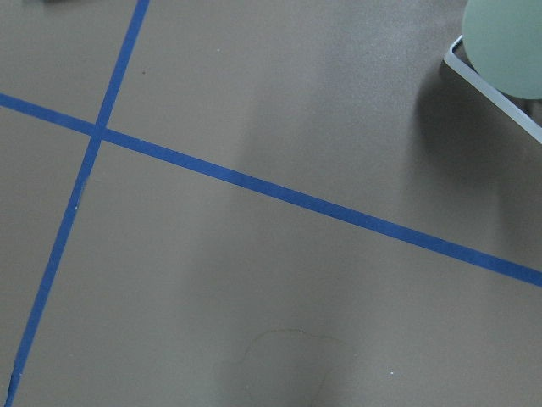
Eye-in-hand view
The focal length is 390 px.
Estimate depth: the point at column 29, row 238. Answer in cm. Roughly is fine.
about 32 cm
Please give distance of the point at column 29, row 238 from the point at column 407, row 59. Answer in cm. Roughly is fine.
about 33 cm
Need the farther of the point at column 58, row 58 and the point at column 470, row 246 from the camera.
the point at column 58, row 58
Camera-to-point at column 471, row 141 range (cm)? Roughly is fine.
about 28 cm
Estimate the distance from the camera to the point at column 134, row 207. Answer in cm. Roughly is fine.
about 31 cm
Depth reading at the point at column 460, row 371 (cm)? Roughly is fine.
about 27 cm
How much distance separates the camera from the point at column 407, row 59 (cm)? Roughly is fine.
about 29 cm
